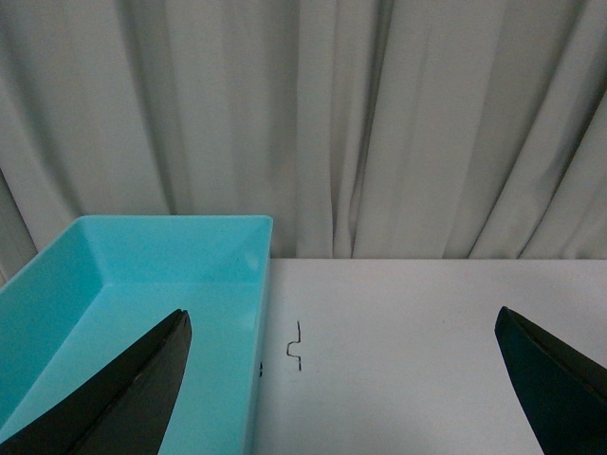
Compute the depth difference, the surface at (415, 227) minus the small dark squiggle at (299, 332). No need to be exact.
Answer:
84 mm more distance.
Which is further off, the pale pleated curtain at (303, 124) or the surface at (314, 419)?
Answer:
The pale pleated curtain at (303, 124) is further.
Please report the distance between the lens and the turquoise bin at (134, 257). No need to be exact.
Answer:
Its depth is about 486 mm.
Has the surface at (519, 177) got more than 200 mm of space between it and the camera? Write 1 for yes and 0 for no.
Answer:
1
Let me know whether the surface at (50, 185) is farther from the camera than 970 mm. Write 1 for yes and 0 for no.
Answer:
0
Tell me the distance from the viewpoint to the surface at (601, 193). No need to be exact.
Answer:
I'd estimate 491 mm.
